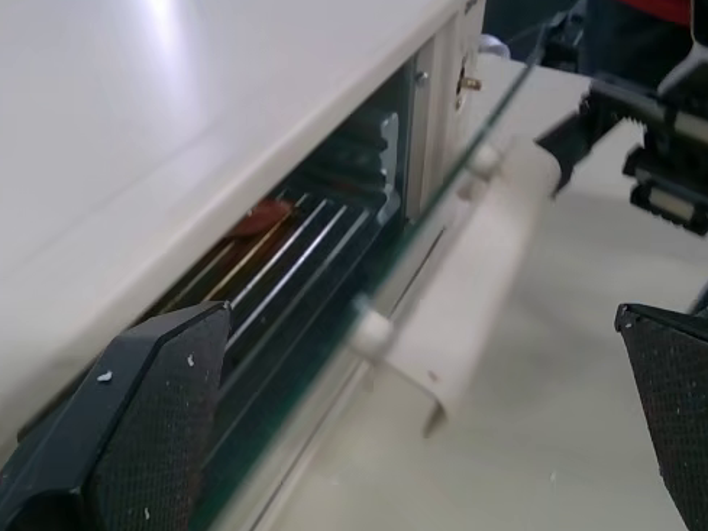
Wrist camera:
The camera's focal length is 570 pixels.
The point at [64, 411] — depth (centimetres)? The camera is 6.7 cm from the point at [64, 411].
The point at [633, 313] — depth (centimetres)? The camera is 9.7 cm from the point at [633, 313].
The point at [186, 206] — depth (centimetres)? The camera is 14.8 cm from the point at [186, 206].
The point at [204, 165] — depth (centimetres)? The camera is 16.1 cm from the point at [204, 165].
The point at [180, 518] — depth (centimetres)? The camera is 7.7 cm from the point at [180, 518].
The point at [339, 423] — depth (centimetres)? The camera is 30.5 cm from the point at [339, 423].
